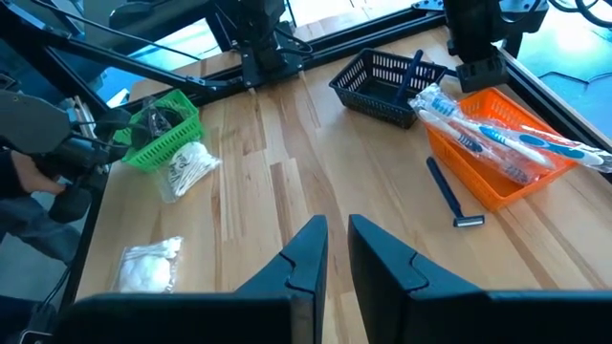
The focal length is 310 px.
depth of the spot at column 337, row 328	350 mm
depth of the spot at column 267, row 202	474 mm
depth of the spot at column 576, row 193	376 mm
